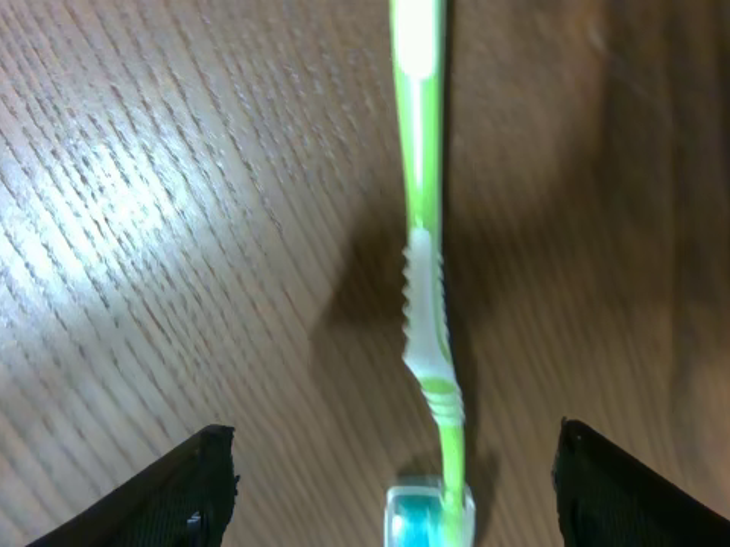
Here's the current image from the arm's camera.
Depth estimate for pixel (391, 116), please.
about 11.1 cm

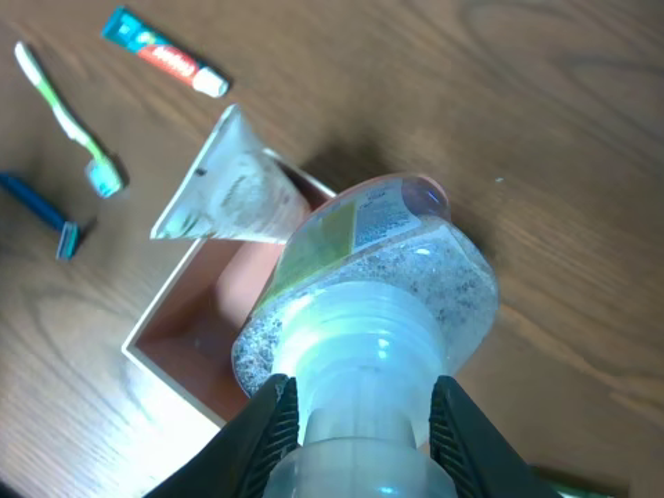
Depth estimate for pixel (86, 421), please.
about 44.8 cm

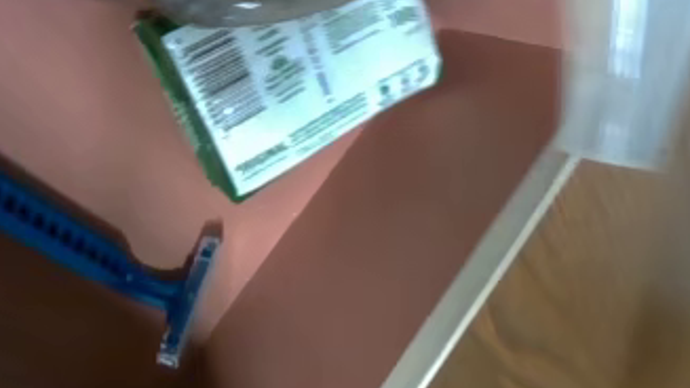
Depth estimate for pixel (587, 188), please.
about 37.0 cm

